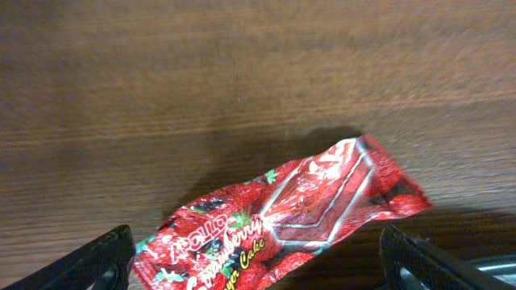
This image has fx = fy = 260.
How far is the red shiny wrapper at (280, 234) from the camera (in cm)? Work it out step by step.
Real size ≈ 4.6 cm
Edge pixels: (254, 180), (296, 266)
Size in pixels = √((296 - 254)² + (266 - 180)²) = 96 px
Distance from the camera = focal length × real size / size in pixels = 260 × 4.6 / 96 = 12.5 cm
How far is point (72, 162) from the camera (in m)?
0.141
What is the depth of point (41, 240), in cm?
13.9
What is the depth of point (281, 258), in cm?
12.5
